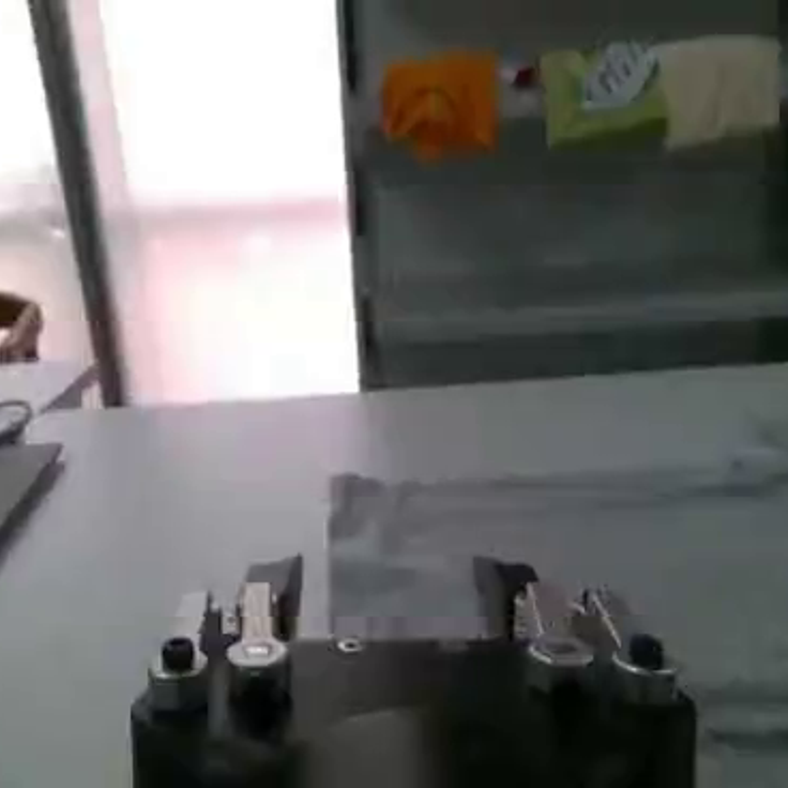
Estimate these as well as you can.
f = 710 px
Input: Wider than 96 millimeters? I mean the cloth at (437, 88).
Output: yes
Input: Find the distance between the cloth at (437, 88) and the camera. Tell me briefly.
Output: About 1118 millimeters from the camera.
